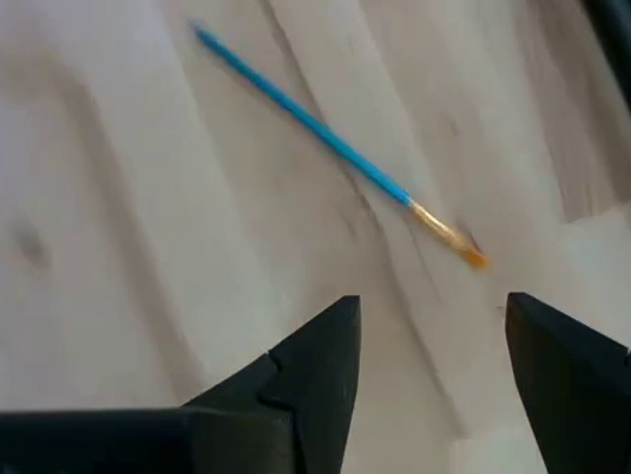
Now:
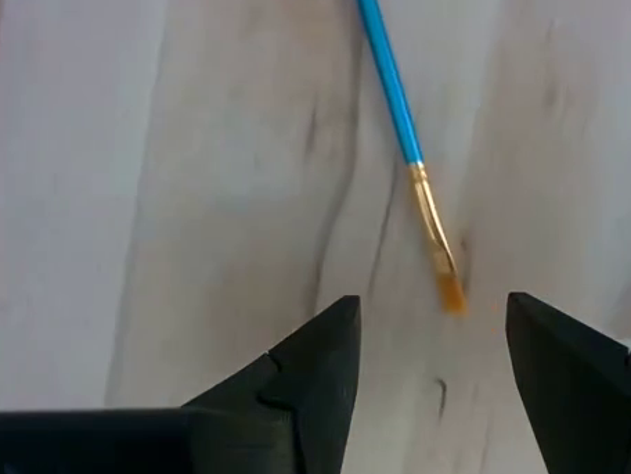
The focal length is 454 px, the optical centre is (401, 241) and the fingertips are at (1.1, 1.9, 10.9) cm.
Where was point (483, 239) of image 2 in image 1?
[471, 218]
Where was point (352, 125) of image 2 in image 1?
[366, 209]
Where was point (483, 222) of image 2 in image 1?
[464, 209]
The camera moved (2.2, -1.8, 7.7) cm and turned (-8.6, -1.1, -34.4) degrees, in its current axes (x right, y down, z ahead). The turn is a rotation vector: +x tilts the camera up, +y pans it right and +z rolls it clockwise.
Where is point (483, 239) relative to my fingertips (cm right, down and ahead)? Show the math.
Same point in image 1: (471, 218)
Lens distortion: small
Corrected for the turn = (471, 218) rotated by (8.6, 1.1, 34.4) degrees = (501, 200)
Parallax in y = 200 - 239 = -39 px
Pixels from centre = 200 - 241 = -41 px
Depth = (focal length · move down - pixels from centre · move ahead) / parallax = (454 · (-1.8) - (-41) · 7.7) / (-39) = (-817.2 - (-315.7)) / (-39) = -501.5 / (-39) = 12.9 cm
Right of the camera = (x - centre x) · depth / focal length = (483 - 401) · 12.9 / 454 = 2.3 cm
Down from the camera = (y - centre y) · depth / focal length = (239 - 241) · 12.9 / 454 = -0.1 cm
Offset = (right, down, depth) - fingertips = (2.3, -0.1, 12.9) - (1.1, 1.9, 10.9) = (1.2, -2.0, 2.0) cm
Is that point where the fingertips would close? no
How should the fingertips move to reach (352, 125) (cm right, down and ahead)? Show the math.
Same point in image 1: (366, 209)
Lens distortion: small
Corrected for the turn = (366, 209) rotated by (8.6, 1.1, 34.4) degrees = (418, 131)
Parallax in x = 418 - 352 = 66 px
Pixels from centre = 418 - 401 = 17 px
Depth = (focal length · move right - pixels from centre · move ahead) / parallax = (454 · 2.2 - 17 · 7.7) / 66 = (998.8 - 130.9) / 66 = 867.9 / 66 = 13.2 cm
Right of the camera = (x - centre x) · depth / focal length = (352 - 401) · 13.2 / 454 = -1.4 cm
Down from the camera = (y - centre y) · depth / focal length = (125 - 241) · 13.2 / 454 = -3.4 cm
Offset = (right, down, depth) - fingertips = (-1.4, -3.4, 13.2) - (1.1, 1.9, 10.9) = (-2.5, -5.3, 2.3) cm
Is that point where the fingertips would close? no
